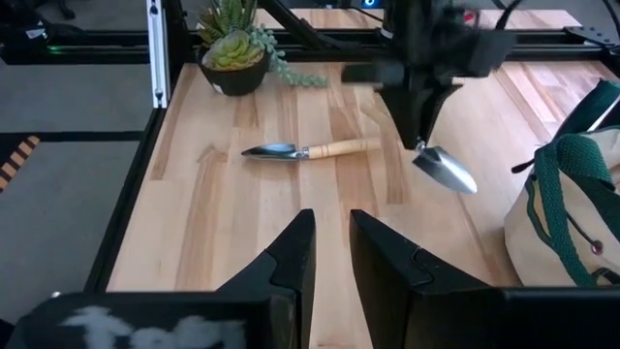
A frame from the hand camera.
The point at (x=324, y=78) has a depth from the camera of 49.8 cm.
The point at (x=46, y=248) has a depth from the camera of 117.3 cm.
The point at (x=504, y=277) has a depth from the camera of 31.0 cm.
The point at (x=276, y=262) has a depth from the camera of 6.9 cm.
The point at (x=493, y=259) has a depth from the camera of 32.2 cm.
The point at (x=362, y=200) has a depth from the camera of 36.3 cm.
